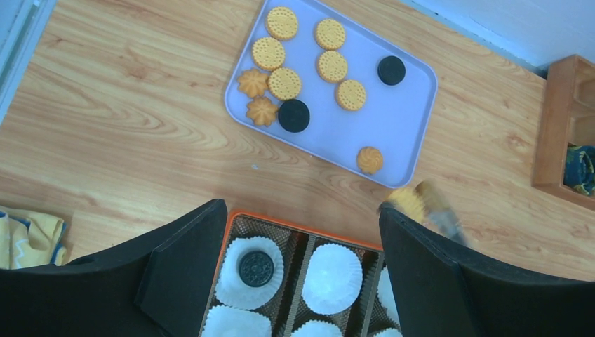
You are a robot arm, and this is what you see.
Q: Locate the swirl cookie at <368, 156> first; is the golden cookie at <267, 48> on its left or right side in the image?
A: Left
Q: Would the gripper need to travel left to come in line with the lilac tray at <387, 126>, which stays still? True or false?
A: False
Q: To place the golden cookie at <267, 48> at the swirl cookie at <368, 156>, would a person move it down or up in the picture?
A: Down
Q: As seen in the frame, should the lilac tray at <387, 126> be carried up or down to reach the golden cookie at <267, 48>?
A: Up
